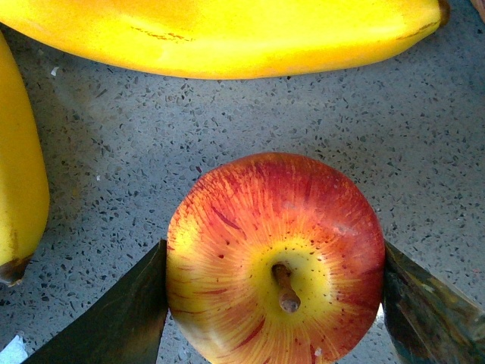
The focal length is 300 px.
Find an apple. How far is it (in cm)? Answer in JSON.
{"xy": [275, 248], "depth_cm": 8.1}
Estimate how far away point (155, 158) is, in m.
0.144
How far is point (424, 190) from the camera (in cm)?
16.1
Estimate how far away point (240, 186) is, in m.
0.081
